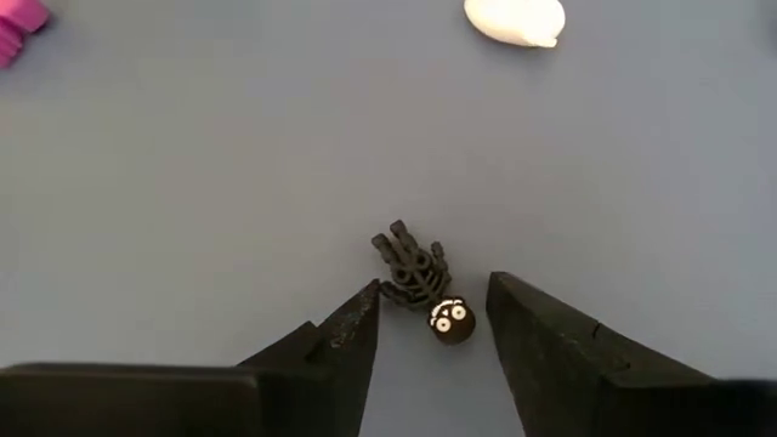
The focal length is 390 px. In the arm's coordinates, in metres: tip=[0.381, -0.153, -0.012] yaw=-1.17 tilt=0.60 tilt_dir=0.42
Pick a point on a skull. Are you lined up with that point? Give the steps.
Skull: at (452, 318)
Going straight down, the gripper lands at: (428, 291)
Gap right in the picture ≈ 0.004 m
Gap up in the picture ≈ -0.007 m
Picture right, in the arm's axes = (cos(yaw), sin(yaw)) = (cos(-1.17), sin(-1.17)) = (0.390, -0.921)
Picture up, in the arm's axes = (-sin(yaw), cos(yaw)) = (0.921, 0.390)
Move = gap right × picture right + gap up × picture up = 0.004 × (0.390, -0.921) + (-0.007) × (0.921, 0.390) = (-0.005, -0.006) m
Goal = tip + move = (0.381, -0.153) + (-0.005, -0.006) = (0.376, -0.159) m
Distance to move = √((-0.005)² + (-0.006)²) = 0.008 m
Lined up (within 0.02 m)? 0.008 < 0.02, so yes
